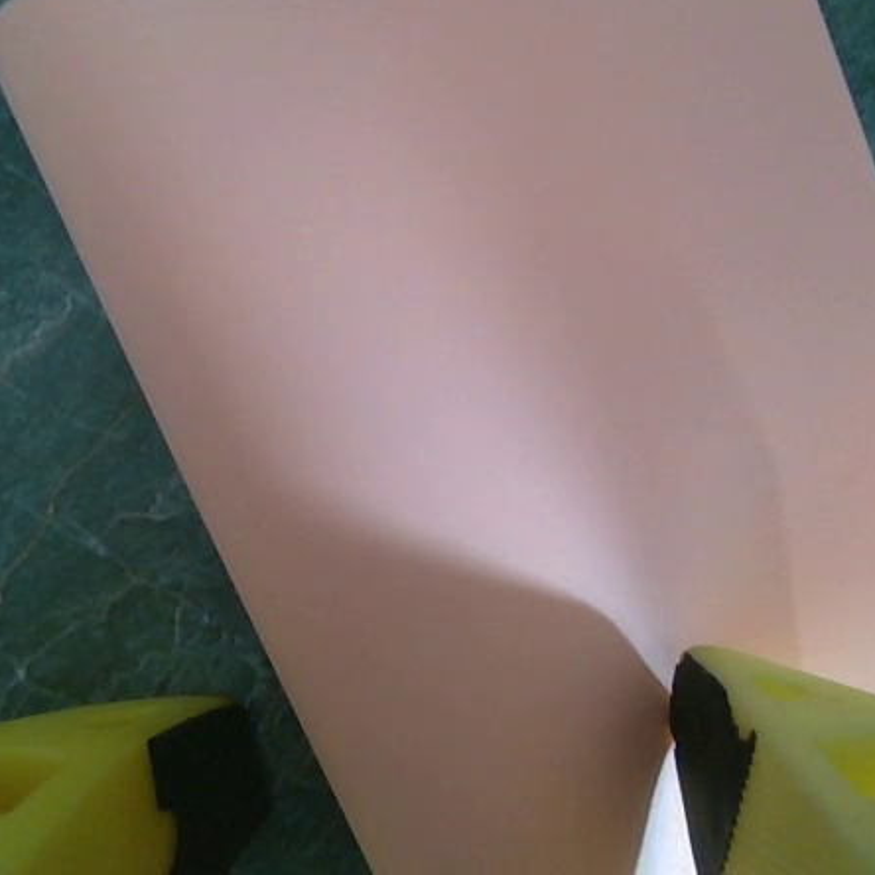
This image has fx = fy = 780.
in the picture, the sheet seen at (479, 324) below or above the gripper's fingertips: Above.
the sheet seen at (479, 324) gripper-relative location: Right: 0.4 centimeters / up: 4.2 centimeters / forward: 1.4 centimeters.
